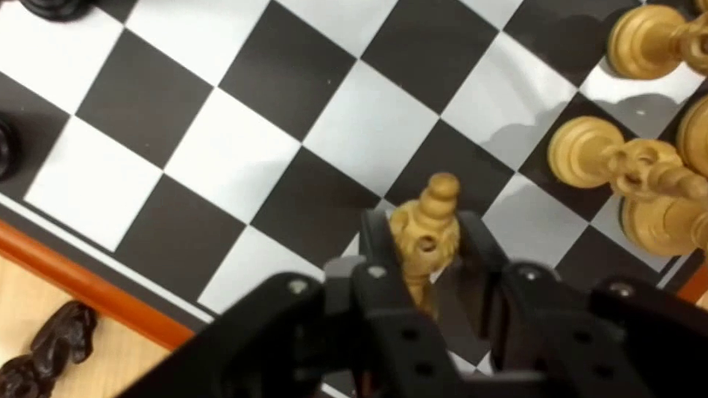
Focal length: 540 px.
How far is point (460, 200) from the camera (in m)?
0.22
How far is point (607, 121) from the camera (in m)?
0.22
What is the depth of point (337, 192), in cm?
21.8
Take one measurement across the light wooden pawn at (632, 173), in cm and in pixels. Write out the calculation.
Real size ≈ 1.9 cm
Opposite edges: (628, 197), (640, 139)
Size in the image = √((640 − 628)² + (197 − 139)²) = 59 px
